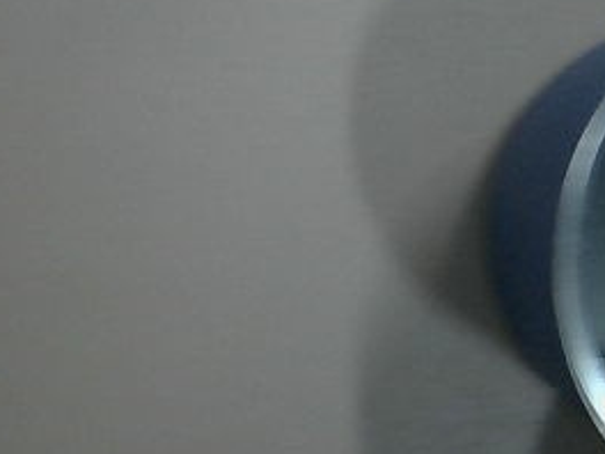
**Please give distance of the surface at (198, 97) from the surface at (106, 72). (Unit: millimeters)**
36 mm

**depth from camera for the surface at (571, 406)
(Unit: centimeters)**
43.9 cm

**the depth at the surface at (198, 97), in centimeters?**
40.1 cm

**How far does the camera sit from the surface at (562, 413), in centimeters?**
43.9 cm

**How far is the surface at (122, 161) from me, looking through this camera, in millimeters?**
398 mm

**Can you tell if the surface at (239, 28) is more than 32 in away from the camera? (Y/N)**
N

